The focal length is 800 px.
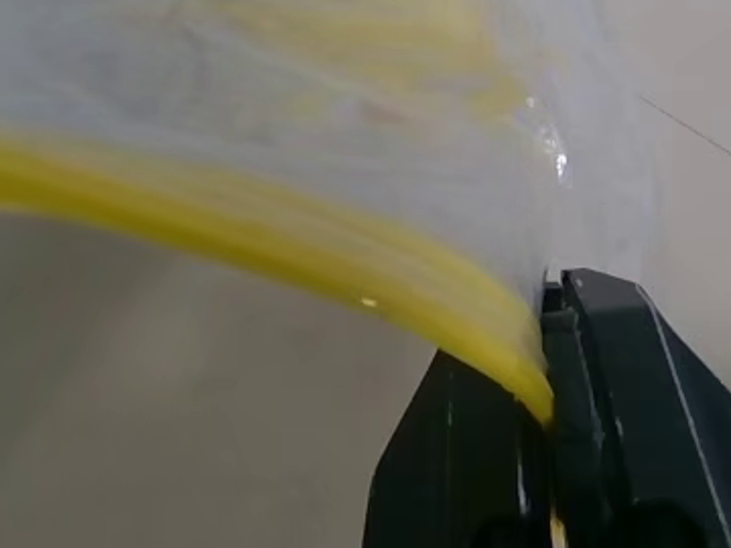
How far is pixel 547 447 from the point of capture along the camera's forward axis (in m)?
0.07

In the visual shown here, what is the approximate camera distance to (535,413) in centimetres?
6.8

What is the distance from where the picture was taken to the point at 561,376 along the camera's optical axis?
69mm

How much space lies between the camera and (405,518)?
0.209ft

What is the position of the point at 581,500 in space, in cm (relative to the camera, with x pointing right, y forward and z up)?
(1.7, 6.2, -1.8)

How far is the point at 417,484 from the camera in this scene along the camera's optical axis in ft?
0.21

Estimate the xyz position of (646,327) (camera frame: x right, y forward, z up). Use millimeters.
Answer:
(26, 71, -5)

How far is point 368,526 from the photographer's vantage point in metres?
0.07

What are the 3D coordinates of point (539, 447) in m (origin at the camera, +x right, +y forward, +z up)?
(0.015, 0.067, -0.015)

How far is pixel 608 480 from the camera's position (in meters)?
0.06

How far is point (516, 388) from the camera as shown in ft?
0.22

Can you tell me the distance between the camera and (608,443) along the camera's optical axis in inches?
2.49

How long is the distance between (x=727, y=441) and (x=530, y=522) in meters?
0.02
